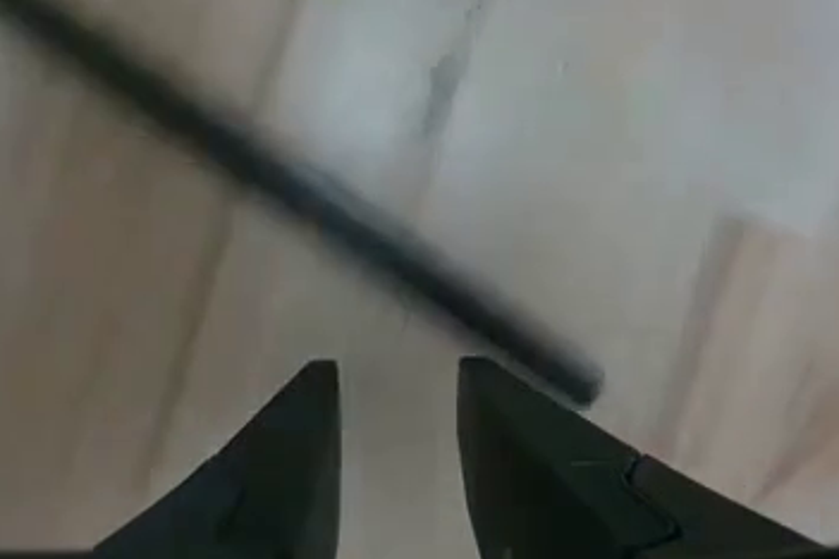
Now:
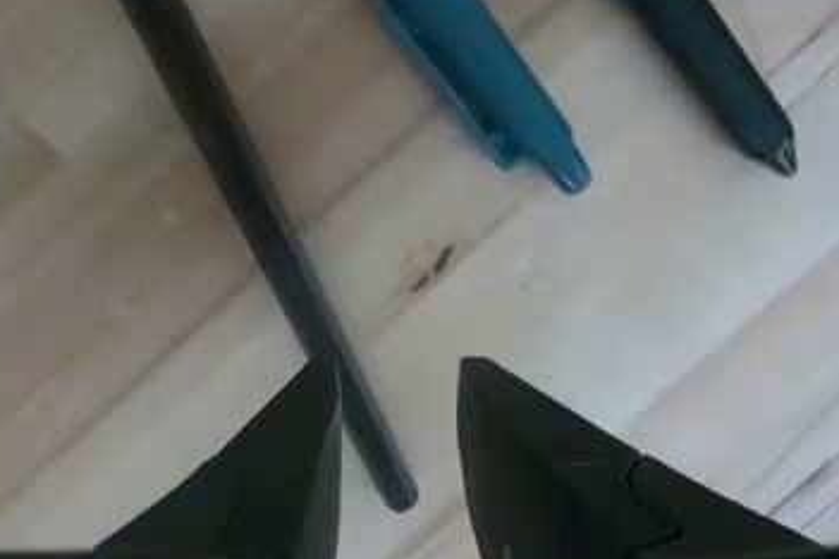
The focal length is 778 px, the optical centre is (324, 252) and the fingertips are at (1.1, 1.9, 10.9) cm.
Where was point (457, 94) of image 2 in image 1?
out of view
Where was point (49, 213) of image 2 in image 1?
out of view
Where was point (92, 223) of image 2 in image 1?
[35, 205]
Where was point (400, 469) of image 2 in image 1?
[559, 354]
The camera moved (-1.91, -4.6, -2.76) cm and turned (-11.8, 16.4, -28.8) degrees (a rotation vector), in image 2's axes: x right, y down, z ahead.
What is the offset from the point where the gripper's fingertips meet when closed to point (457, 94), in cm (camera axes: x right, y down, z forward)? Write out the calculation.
In image 1: out of view, so can't triangulate
Depth by eye ~ 11.9 cm
Right of the camera = (x - centre x) * depth / focal length = (457 - 324) * 11.9 / 778 = 2.0 cm
Down from the camera = (y - centre y) * depth / focal length = (94 - 252) * 11.9 / 778 = -2.4 cm
Offset = (right, down, depth) - fingertips = (2.0, -2.4, 11.9) - (1.1, 1.9, 10.9) = (0.9, -4.3, 1.0) cm
Between the fingers? no
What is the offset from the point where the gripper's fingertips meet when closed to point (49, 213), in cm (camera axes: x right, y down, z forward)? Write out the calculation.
In image 1: out of view, so can't triangulate
Depth by eye ~ 11.0 cm
Right of the camera = (x - centre x) * depth / focal length = (49 - 324) * 11.0 / 778 = -3.9 cm
Down from the camera = (y - centre y) * depth / focal length = (213 - 252) * 11.0 / 778 = -0.6 cm
Offset = (right, down, depth) - fingertips = (-3.9, -0.6, 11.0) - (1.1, 1.9, 10.9) = (-5.0, -2.5, 0.1) cm
Between the fingers? no
